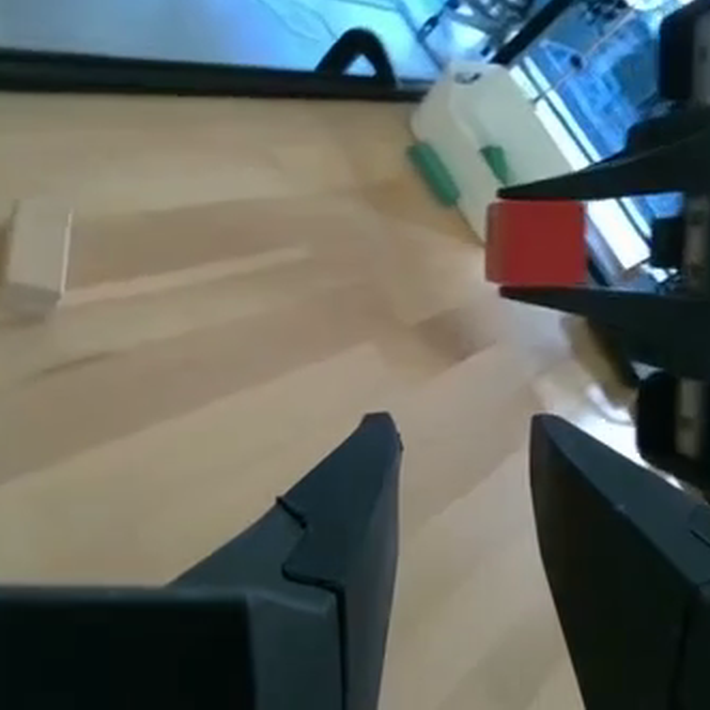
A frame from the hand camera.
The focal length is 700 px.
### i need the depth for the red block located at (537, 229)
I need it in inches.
Seen from the camera, the red block located at (537, 229) lies at a depth of 9.5 inches.

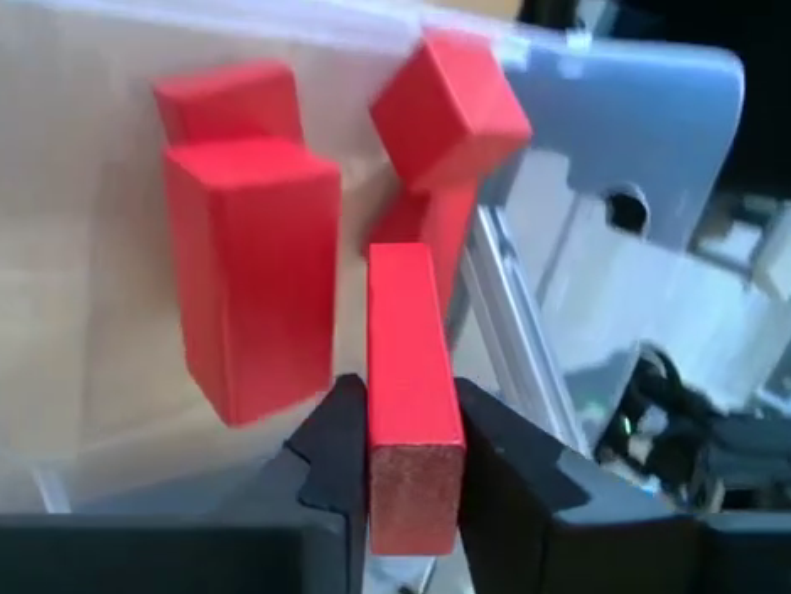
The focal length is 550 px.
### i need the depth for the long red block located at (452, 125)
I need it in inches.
Seen from the camera, the long red block located at (452, 125) lies at a depth of 5.7 inches.

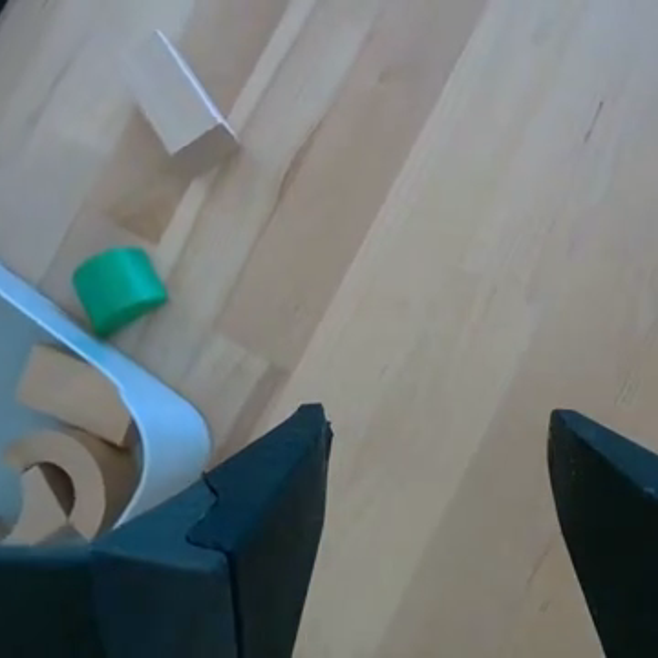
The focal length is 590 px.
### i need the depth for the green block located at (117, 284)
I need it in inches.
Seen from the camera, the green block located at (117, 284) lies at a depth of 11.1 inches.

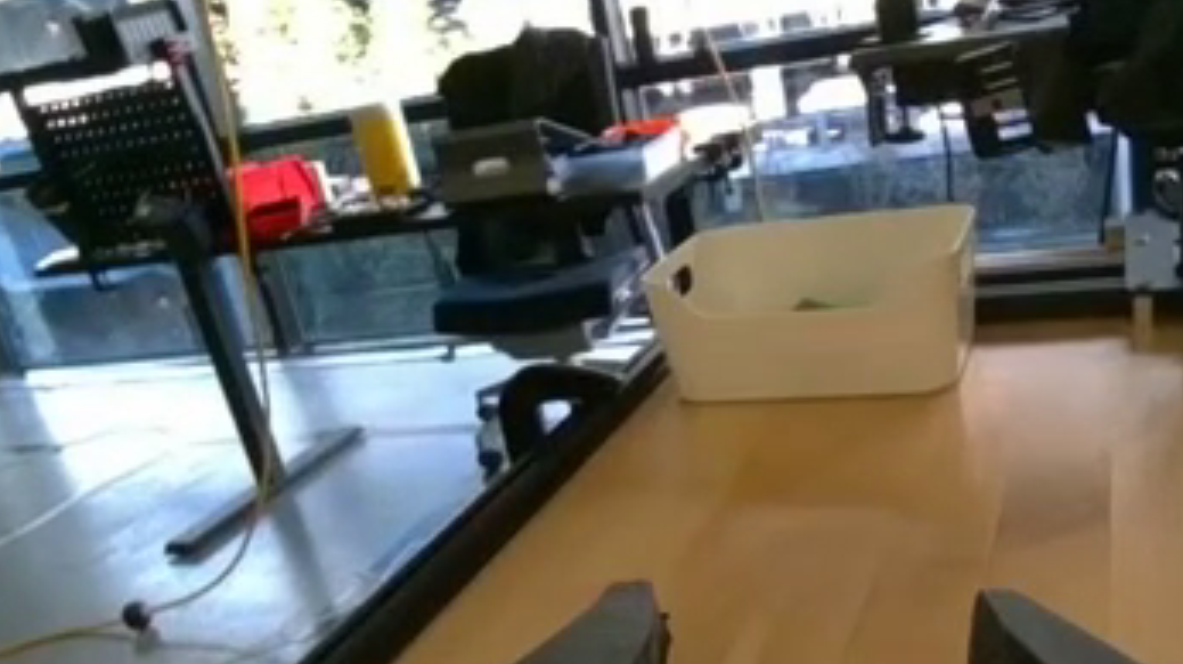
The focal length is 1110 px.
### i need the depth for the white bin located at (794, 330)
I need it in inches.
Seen from the camera, the white bin located at (794, 330) lies at a depth of 26.4 inches.

